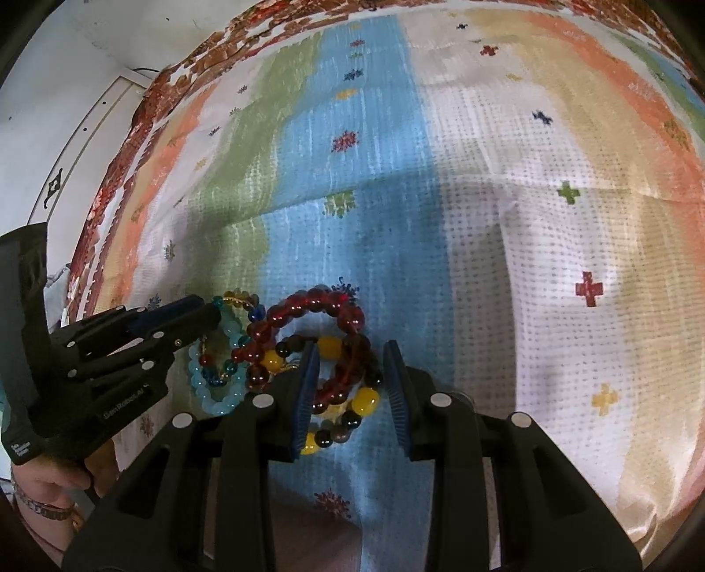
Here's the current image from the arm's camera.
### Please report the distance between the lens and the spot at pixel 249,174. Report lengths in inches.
approx. 8.1 inches

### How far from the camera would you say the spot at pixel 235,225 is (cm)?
approx. 19.1 centimeters

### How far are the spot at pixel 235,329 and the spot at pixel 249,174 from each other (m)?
approx. 0.131 meters

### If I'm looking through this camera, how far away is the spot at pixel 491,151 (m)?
approx. 0.135 meters

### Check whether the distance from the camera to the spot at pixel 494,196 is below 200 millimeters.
yes

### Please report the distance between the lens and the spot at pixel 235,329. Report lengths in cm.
approx. 16.6 centimeters

